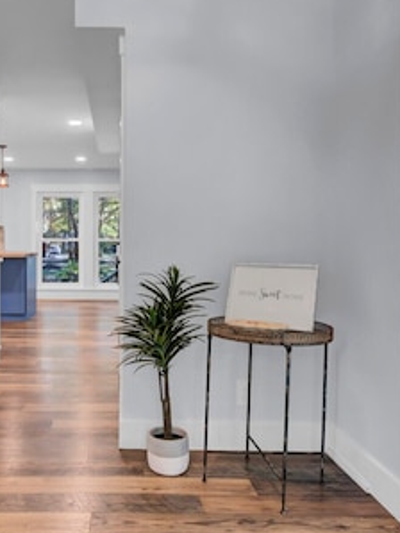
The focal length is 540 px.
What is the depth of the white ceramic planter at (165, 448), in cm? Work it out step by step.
Endpoints: (172, 426), (172, 476)
Physical size ~ 23.3 cm
Apparent size = 476 - 426 = 50 px
Distance = focal length * physical size / apparent size = 540 * 23.3 / 50 = 251.6 cm
